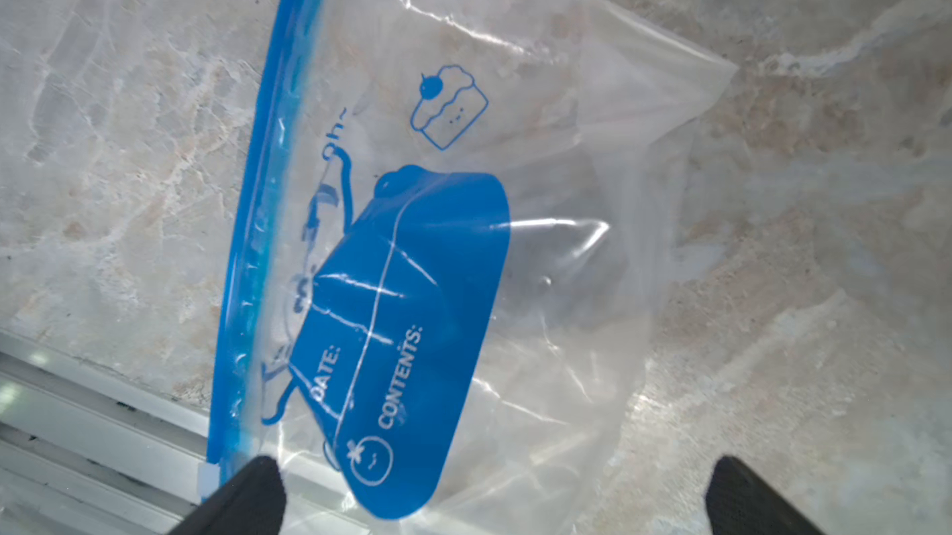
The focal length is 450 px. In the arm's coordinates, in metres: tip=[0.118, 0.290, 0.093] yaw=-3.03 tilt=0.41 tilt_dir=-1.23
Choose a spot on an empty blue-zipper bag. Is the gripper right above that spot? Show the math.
Empty blue-zipper bag: pixel (581, 102)
Going straight down, the gripper lands at: (523, 346)
Offset right in the picture ~ 0.021 m
Offset up in the picture ~ 0.089 m
Picture right, in the arm's axes = (cos(yaw), sin(yaw)) = (cos(-3.03), sin(-3.03)) = (-0.994, -0.111)
Picture up, in the arm's axes = (-sin(yaw), cos(yaw)) = (0.111, -0.994)
Move = offset right * picture right + offset up * picture up = 0.021 * (-0.994, -0.111) + 0.089 * (0.111, -0.994) = (-0.011, -0.091) m
Goal = tip + move = (0.118, 0.290) + (-0.011, -0.091) = (0.107, 0.199) m
Distance to move = sqrt((-0.011)**2 + (-0.091)**2) = 0.092 m
Lined up (within 0.02 m)? 0.092 >= 0.02, so no
